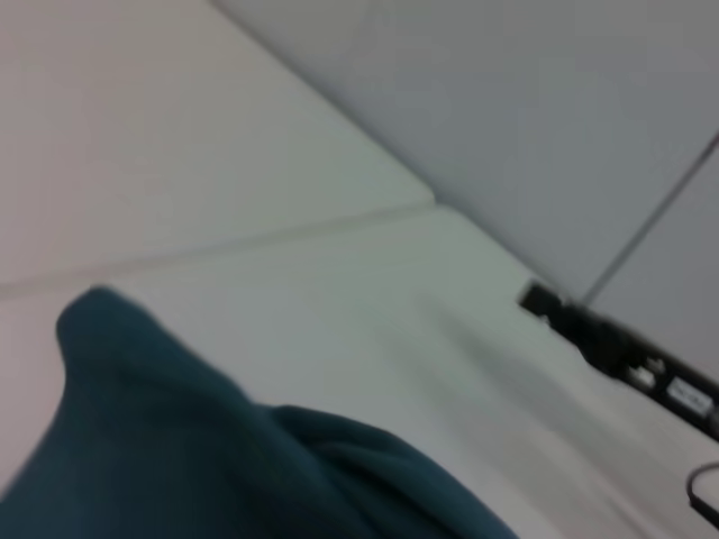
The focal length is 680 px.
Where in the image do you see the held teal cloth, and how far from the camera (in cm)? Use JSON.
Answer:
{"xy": [169, 448], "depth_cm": 35.7}

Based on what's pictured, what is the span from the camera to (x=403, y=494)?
15.13 inches

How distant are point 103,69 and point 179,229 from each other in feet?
0.818

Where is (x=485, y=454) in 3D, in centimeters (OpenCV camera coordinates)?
(8.9, 12.0, 45.6)

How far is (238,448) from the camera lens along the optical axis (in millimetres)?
370

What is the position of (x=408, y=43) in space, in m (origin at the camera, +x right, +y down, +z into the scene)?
(0.060, -0.248, 0.741)

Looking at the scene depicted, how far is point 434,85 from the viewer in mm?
731

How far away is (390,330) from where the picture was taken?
20.51 inches

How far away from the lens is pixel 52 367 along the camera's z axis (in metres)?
0.367

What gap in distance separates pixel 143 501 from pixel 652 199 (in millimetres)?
496

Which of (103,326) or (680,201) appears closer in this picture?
(103,326)

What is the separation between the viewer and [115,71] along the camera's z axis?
66.9cm

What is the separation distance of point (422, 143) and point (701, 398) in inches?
17.08

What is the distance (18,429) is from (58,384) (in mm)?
35

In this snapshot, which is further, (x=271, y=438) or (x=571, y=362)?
(x=571, y=362)

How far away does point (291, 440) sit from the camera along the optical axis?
1.267ft

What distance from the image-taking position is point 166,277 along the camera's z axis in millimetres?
462
